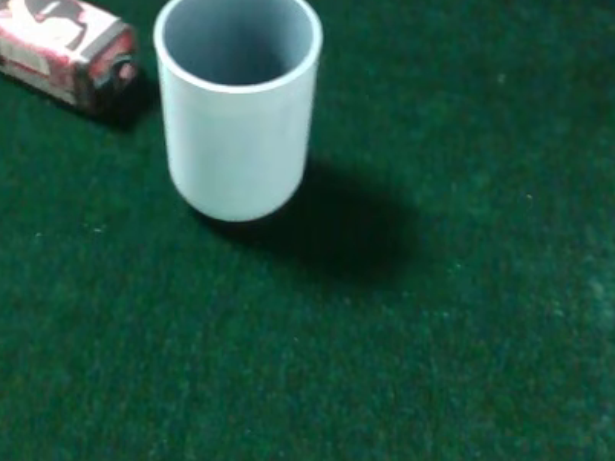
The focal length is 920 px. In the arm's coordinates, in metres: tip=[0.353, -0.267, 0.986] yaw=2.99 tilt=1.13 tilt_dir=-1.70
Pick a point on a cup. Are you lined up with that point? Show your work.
Cup: at (239, 40)
Spot straight below the gripper: below the picture
Error right in the picture ≈ -0.029 m
Error up in the picture ≈ 0.269 m
Picture right, in the arm's axes = (cos(yaw), sin(yaw)) = (cos(2.99), sin(2.99)) = (-0.989, 0.151)
Picture up, in the arm's axes = (-sin(yaw), cos(yaw)) = (-0.151, -0.989)
Move = error right × picture right + error up × picture up = -0.029 × (-0.989, 0.151) + 0.269 × (-0.151, -0.989) = (-0.012, -0.270) m
New position = tip + move = (0.353, -0.267) + (-0.012, -0.270) = (0.341, -0.537) m
Distance to move = √((-0.012)² + (-0.270)²) = 0.270 m
Lined up (within 0.02 m)? 0.270 ≥ 0.02, so no
